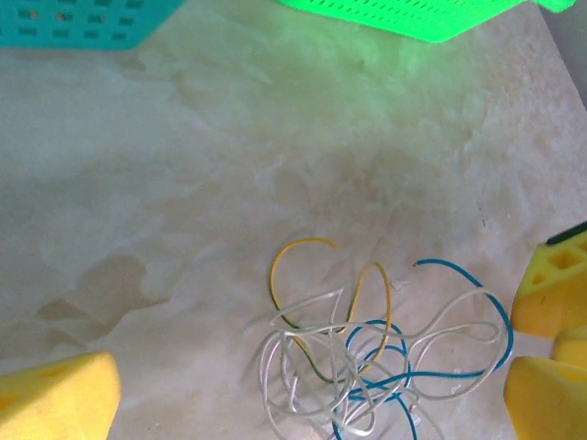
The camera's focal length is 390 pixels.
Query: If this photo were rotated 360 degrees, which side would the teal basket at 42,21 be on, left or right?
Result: Left
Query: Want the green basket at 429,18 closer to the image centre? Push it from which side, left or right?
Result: Right
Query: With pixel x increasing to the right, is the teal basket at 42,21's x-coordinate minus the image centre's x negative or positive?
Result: Negative
